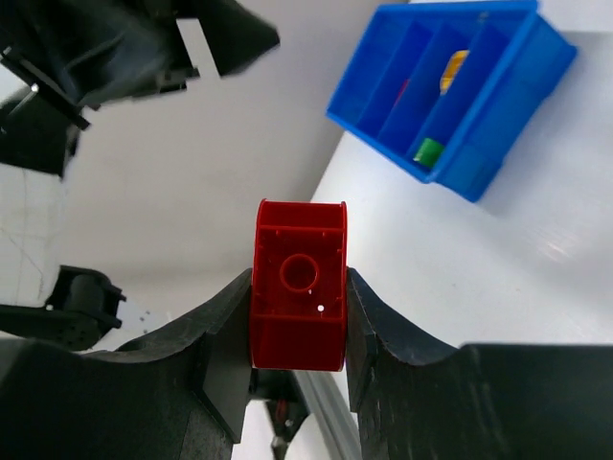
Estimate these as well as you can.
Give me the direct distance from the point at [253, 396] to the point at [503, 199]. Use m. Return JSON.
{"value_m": 0.503}
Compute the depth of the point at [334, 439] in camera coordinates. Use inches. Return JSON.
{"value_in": 21.5}
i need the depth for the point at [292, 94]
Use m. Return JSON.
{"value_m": 0.759}
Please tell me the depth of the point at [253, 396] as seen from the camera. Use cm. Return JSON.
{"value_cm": 64.2}
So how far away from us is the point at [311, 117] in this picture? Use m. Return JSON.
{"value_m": 0.791}
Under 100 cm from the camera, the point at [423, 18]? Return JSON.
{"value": true}
